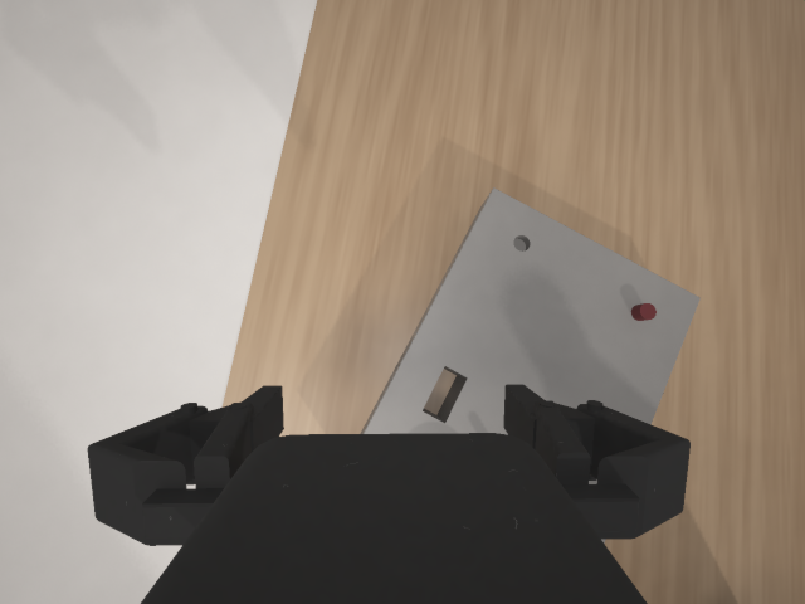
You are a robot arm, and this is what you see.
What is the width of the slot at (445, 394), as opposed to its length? 15 mm
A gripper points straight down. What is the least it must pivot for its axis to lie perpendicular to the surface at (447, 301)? 0 degrees
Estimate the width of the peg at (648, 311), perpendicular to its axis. 10 mm
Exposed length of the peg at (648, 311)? 8 mm
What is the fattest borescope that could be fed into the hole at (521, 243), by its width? 10 mm
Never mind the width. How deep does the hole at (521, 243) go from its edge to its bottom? 7 mm
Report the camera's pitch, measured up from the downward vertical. 9 degrees
